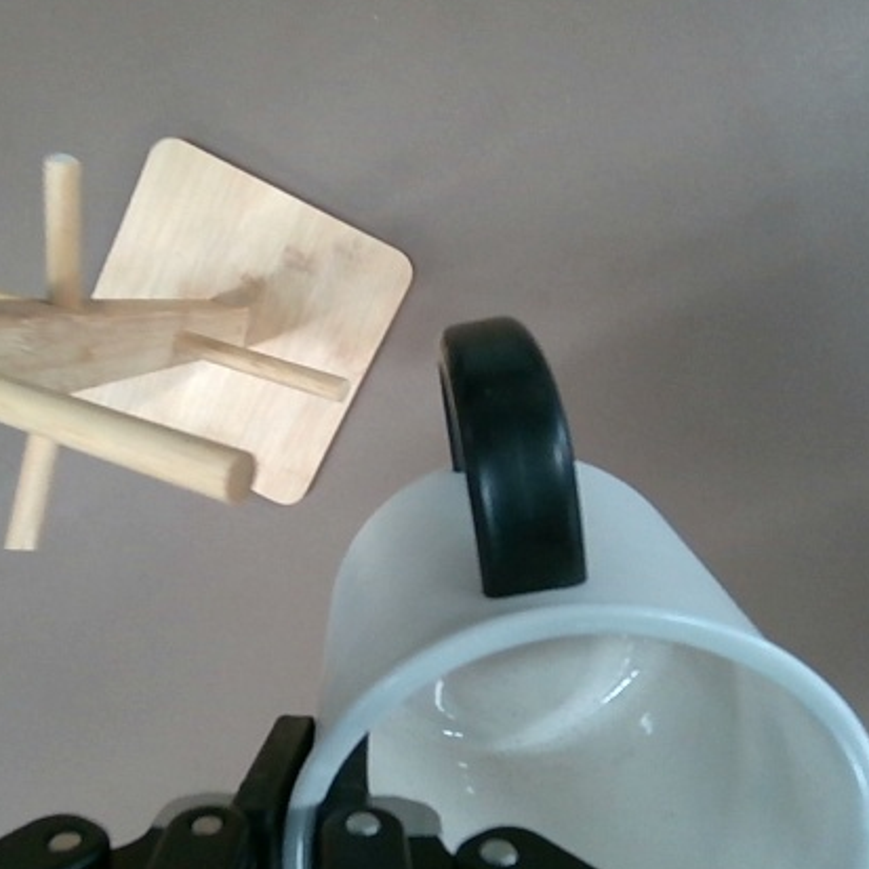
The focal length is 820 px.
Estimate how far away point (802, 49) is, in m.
0.414
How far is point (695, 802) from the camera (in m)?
0.169
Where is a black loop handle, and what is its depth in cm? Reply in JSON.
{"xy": [510, 436], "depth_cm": 11.9}
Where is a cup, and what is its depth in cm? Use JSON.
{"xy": [613, 714], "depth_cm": 19.8}
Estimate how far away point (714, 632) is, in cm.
11.3
